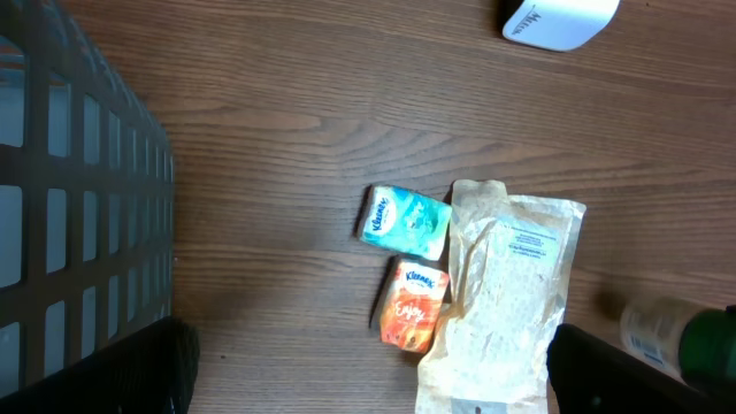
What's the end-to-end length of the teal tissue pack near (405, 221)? 7.8 cm
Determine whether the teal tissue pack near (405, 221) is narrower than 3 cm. no
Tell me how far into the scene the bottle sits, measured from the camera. 33.1 cm
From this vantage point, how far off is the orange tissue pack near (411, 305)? 33.2 cm
